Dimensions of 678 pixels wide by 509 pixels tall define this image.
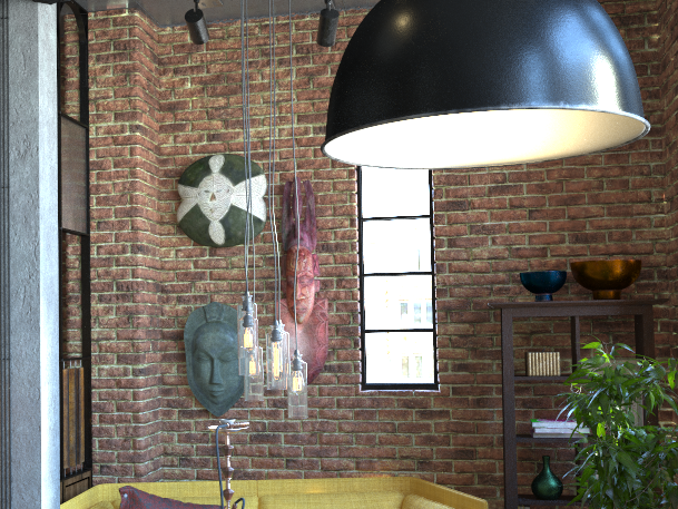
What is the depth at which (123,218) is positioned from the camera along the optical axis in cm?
521

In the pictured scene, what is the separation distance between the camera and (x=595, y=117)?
182cm

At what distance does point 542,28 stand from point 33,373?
308 centimetres

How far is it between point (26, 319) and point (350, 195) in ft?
6.74

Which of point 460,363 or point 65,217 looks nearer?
point 65,217

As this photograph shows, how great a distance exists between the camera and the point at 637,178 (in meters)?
5.26

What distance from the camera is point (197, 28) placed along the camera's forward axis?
468cm

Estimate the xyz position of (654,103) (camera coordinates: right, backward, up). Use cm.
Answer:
(159, -528, 77)

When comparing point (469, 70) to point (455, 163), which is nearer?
point (469, 70)

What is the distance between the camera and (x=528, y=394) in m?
5.24

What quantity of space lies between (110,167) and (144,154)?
0.20 metres

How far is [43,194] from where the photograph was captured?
410 centimetres

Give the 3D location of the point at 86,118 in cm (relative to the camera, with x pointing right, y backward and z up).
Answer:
(-138, -526, 75)

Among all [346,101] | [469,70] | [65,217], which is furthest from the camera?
[65,217]

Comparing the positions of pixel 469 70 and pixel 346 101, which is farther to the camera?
pixel 346 101

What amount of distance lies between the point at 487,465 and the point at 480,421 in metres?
0.23

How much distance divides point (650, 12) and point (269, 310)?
8.21 feet

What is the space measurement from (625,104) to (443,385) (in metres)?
3.89

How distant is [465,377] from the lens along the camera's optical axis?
5287mm

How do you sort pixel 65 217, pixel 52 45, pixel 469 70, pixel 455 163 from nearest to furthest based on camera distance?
pixel 469 70 < pixel 455 163 < pixel 52 45 < pixel 65 217

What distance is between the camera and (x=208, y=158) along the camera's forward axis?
17.8ft

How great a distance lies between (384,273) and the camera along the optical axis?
215 inches

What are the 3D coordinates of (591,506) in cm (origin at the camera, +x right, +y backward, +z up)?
(102, -414, -103)
